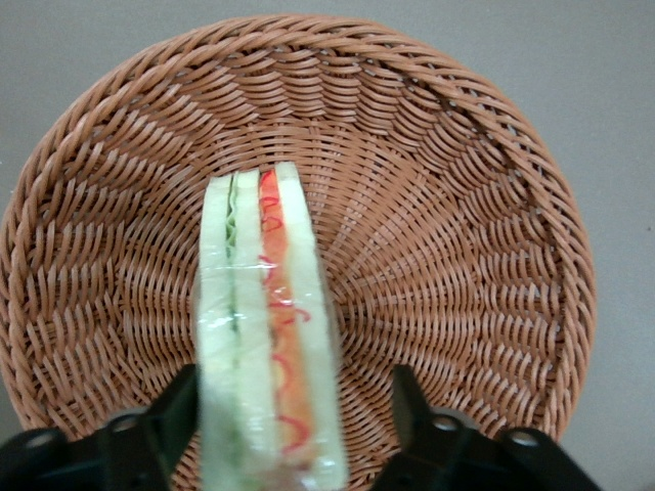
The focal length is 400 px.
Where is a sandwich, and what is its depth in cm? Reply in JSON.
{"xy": [268, 338], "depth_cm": 15.4}
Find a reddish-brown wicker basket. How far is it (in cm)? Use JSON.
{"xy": [461, 225], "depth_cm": 23.0}
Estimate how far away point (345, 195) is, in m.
0.227
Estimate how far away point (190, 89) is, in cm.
18.6
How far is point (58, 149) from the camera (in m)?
0.178
